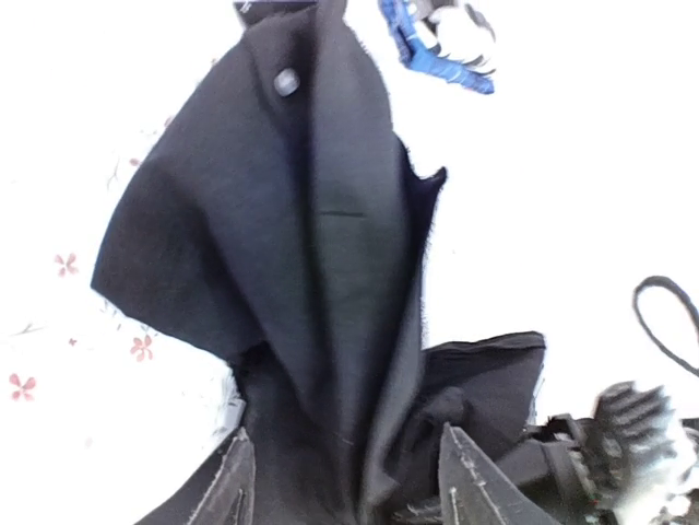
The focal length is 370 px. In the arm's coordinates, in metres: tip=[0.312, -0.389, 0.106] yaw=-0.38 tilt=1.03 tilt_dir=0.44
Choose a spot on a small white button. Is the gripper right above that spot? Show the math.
Small white button: pixel (287, 82)
Going straight down, the gripper lands at: (189, 398)
Gap right in the picture ≈ 0.007 m
Gap up in the picture ≈ 0.146 m
Picture right, in the arm's axes = (cos(yaw), sin(yaw)) = (cos(-0.38), sin(-0.38)) = (0.929, -0.371)
Picture up, in the arm's axes = (-sin(yaw), cos(yaw)) = (0.371, 0.929)
Move = gap right × picture right + gap up × picture up = 0.007 × (0.929, -0.371) + 0.146 × (0.371, 0.929) = (0.061, 0.133) m
Target = tip + move = (0.312, -0.389) + (0.061, 0.133) = (0.373, -0.256) m
Distance to move = √(0.061² + 0.133²) = 0.146 m
Lined up (within 0.02 m)? 0.146 ≥ 0.02, so no
